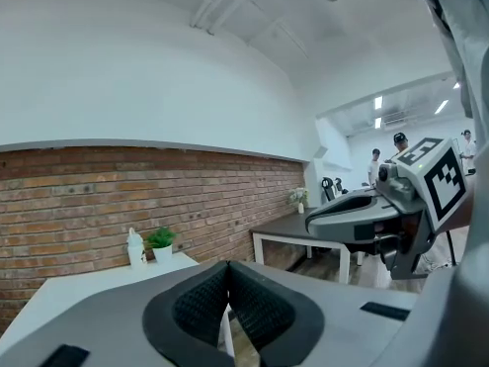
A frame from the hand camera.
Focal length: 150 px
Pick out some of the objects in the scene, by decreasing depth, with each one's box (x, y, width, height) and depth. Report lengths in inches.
green potted plant: [288, 188, 20, 26]; 64.1 in
green potted plant: [146, 228, 30, 35]; 29.3 in
white flower vase: [153, 245, 20, 19]; 29.1 in
white bottle: [127, 228, 20, 41]; 26.3 in

